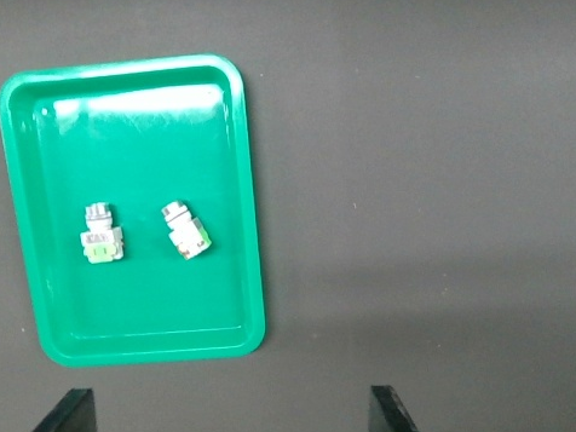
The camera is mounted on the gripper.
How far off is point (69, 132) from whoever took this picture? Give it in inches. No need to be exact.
20 in
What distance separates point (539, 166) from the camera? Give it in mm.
533 mm
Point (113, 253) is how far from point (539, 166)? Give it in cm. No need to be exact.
48 cm
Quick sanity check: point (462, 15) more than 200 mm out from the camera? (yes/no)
yes
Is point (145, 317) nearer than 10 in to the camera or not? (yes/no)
no
